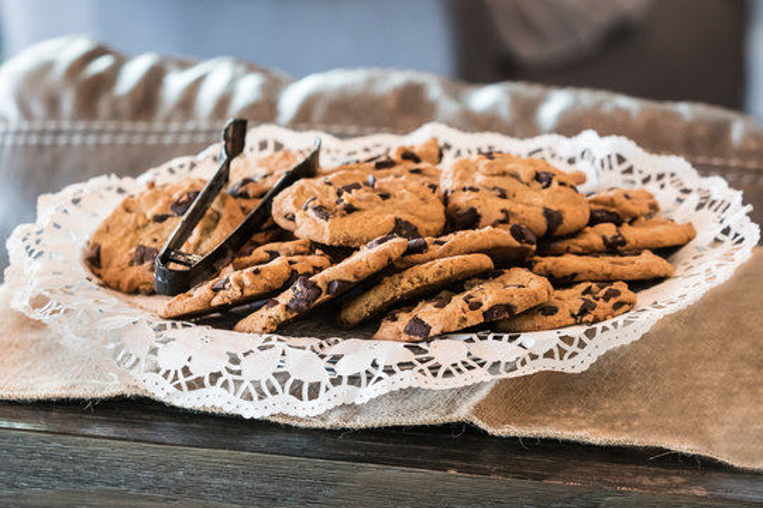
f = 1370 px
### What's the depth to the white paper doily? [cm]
About 58.5 cm

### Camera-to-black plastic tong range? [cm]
About 67.7 cm

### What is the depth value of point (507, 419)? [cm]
About 59.2 cm

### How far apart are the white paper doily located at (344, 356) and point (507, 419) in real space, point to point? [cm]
About 7.6 cm

